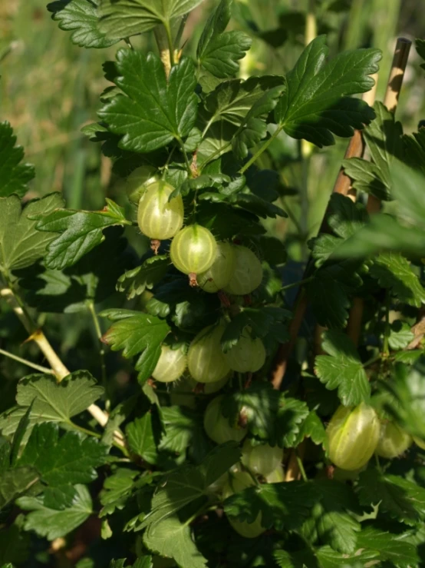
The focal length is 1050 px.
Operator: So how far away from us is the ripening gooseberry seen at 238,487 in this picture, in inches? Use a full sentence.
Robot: From the viewpoint of this photo, the ripening gooseberry seen at 238,487 is 13.9 in away.
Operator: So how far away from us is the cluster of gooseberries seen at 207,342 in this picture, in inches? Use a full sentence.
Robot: From the viewpoint of this photo, the cluster of gooseberries seen at 207,342 is 13.1 in away.
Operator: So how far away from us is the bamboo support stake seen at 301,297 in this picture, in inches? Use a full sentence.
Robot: From the viewpoint of this photo, the bamboo support stake seen at 301,297 is 14.3 in away.
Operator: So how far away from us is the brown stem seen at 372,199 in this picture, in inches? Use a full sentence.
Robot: From the viewpoint of this photo, the brown stem seen at 372,199 is 14.9 in away.
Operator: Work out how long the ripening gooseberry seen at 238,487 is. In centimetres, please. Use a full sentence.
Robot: The longest visible dimension of the ripening gooseberry seen at 238,487 is 2.2 cm.
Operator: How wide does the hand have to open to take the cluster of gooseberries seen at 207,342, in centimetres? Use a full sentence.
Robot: Width-wise, the cluster of gooseberries seen at 207,342 comes in at 3.6 cm.
